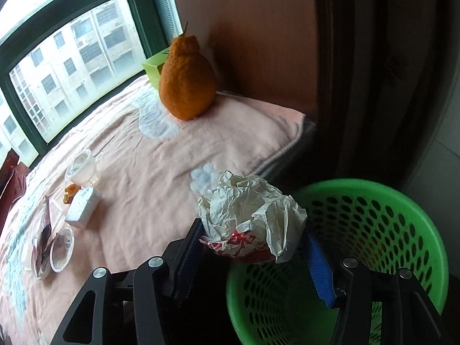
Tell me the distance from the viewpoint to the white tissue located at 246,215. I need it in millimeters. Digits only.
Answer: 109
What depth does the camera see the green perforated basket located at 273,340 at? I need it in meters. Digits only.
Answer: 0.184
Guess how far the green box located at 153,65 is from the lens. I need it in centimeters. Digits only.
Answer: 37.3
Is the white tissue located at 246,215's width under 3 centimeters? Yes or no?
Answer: No
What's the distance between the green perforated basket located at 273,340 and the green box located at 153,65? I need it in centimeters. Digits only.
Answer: 55.3
